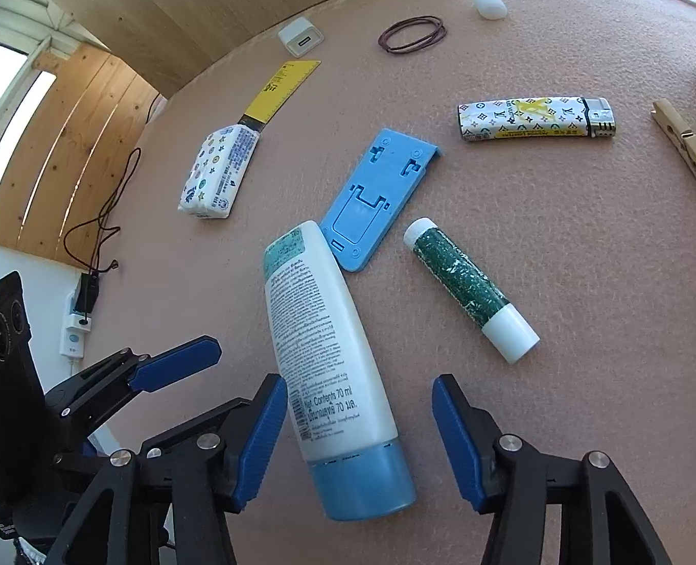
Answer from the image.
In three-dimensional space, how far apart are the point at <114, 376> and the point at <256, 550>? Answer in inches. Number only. 5.7
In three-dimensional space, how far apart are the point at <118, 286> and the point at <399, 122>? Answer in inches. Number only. 15.8
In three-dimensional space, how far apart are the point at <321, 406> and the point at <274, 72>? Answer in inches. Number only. 12.2
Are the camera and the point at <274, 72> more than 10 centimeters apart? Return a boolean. True
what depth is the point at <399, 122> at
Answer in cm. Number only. 16.6
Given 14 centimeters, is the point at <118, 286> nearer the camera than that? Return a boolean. False
